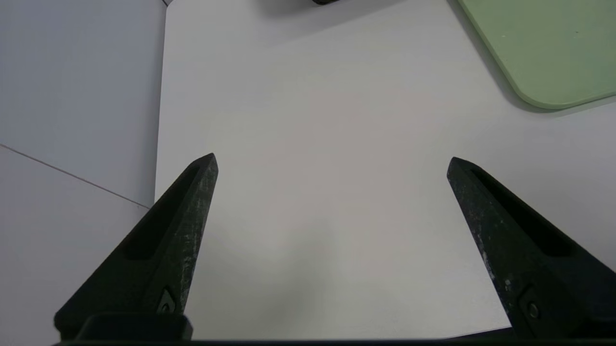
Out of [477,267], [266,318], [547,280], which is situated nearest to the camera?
[547,280]

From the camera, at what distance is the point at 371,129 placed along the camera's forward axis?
0.343m

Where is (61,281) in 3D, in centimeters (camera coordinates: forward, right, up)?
(26.5, -21.2, -9.2)

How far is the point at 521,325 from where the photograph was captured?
0.262ft

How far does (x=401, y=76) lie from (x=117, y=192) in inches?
13.91

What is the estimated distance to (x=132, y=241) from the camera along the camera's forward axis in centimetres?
7.8

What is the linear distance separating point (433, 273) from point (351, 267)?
0.071 metres

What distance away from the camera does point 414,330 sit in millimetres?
255

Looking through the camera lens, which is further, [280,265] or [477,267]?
[280,265]

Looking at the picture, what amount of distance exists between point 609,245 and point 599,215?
25 mm

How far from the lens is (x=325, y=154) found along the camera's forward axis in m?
0.344

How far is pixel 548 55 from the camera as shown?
321 mm

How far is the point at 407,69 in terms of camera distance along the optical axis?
14.26 inches

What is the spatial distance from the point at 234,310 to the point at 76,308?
0.261m

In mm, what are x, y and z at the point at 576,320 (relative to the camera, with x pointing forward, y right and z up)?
(63, 55, -30)

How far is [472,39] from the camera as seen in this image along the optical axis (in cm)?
35.7

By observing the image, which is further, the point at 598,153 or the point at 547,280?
the point at 598,153

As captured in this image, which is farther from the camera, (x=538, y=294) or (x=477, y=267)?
(x=477, y=267)

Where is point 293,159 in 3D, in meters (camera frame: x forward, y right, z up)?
(0.352, -0.016, 0.017)

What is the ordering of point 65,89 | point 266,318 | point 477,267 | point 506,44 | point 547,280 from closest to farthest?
point 547,280 → point 477,267 → point 266,318 → point 65,89 → point 506,44

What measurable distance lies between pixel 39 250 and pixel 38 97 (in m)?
0.141

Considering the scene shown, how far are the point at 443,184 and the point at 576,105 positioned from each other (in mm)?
148

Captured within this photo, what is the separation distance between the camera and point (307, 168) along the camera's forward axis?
34.2 centimetres
